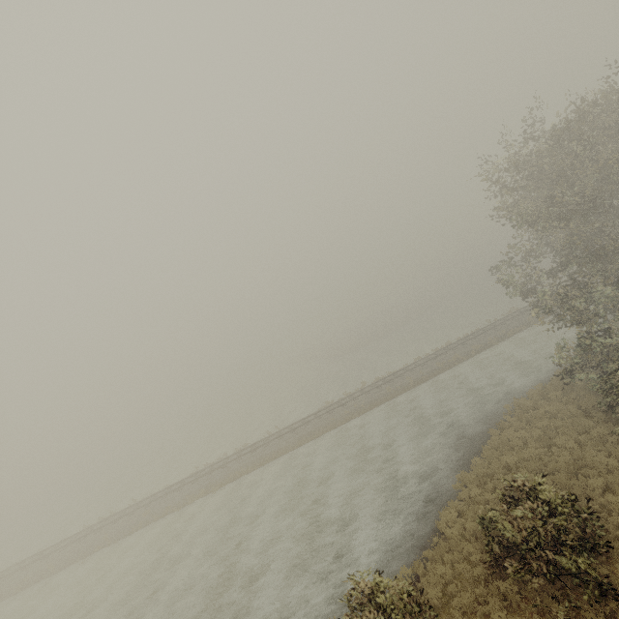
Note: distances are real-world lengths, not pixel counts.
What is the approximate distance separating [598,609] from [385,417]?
18818 millimetres

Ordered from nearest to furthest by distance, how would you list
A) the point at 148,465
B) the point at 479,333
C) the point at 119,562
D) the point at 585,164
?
the point at 585,164, the point at 119,562, the point at 479,333, the point at 148,465

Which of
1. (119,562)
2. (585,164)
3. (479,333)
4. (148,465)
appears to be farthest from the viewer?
(148,465)

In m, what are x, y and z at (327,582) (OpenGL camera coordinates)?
(0.76, -11.64, -13.19)

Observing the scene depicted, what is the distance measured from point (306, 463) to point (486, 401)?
1440cm

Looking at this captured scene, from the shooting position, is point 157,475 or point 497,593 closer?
point 497,593

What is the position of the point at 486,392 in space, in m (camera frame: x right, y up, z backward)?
(13.45, -6.30, -23.58)

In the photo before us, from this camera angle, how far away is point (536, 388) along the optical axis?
20188 mm

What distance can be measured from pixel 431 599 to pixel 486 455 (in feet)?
25.1

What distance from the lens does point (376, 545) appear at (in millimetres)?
13961

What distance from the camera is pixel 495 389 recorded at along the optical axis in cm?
2338

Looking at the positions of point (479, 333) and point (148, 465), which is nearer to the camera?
point (479, 333)

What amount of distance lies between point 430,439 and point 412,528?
7411 millimetres

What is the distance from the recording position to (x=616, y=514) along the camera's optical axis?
10.5 metres

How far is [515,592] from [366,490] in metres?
9.37

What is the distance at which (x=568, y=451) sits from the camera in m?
14.2

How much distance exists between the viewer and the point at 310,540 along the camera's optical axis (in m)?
16.2

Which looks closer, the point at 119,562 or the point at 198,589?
the point at 198,589

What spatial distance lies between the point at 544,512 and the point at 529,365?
2009cm
